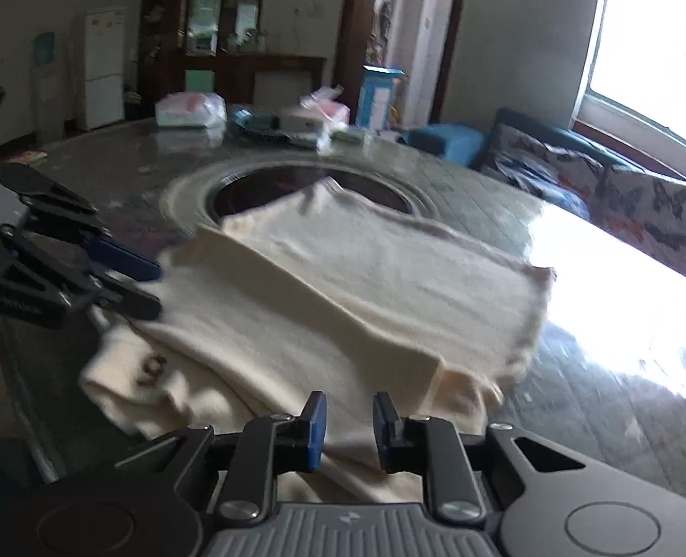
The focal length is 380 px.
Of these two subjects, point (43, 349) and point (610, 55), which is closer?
point (43, 349)

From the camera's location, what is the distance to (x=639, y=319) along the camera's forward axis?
0.316 meters

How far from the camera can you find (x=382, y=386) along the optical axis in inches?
7.84

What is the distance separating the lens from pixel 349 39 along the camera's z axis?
2.283m

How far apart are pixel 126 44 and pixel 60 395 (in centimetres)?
511.4

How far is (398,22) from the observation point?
12.283ft

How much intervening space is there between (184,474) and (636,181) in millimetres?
2099

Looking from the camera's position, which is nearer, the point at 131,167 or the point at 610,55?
the point at 131,167

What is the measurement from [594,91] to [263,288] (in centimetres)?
294.2

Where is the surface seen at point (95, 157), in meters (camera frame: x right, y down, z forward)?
(-0.421, -0.217, 0.518)

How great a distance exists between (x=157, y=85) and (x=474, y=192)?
4.583 metres

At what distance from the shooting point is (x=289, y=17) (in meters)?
2.431

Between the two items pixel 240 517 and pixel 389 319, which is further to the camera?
pixel 389 319

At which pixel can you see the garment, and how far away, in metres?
(364, 293), 0.279 metres

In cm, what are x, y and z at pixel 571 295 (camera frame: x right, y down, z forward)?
(23.1, 1.2, 33.1)

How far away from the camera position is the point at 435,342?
243 mm

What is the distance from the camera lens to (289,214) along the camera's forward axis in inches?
15.05

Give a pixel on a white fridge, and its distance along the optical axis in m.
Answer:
[101,65], 2.984 m

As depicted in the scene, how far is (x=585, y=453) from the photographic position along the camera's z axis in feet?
0.584
